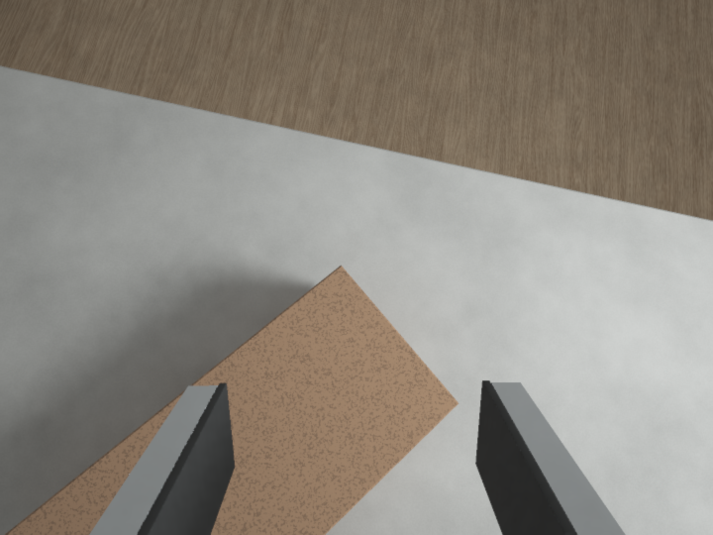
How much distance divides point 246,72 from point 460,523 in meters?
1.260

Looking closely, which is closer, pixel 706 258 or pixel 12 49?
pixel 706 258

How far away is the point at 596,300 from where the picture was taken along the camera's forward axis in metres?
0.280

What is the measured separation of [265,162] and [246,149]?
0.050 ft

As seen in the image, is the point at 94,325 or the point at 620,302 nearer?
the point at 94,325

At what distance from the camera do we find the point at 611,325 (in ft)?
0.911

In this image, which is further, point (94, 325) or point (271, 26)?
point (271, 26)

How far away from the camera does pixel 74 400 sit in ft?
0.761

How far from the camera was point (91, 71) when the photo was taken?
1.183 metres

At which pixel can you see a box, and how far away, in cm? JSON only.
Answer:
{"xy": [290, 421], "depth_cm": 18.7}

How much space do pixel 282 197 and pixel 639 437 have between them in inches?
10.09

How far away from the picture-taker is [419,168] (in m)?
0.288

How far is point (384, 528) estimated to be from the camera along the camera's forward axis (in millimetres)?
235

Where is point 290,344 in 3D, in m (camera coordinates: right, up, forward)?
(-0.029, -0.034, 0.195)

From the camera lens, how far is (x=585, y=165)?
1296 mm

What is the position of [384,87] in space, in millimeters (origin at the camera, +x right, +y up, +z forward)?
(81, 517, 1278)

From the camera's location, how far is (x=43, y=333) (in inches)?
9.37

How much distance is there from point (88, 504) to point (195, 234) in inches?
5.61
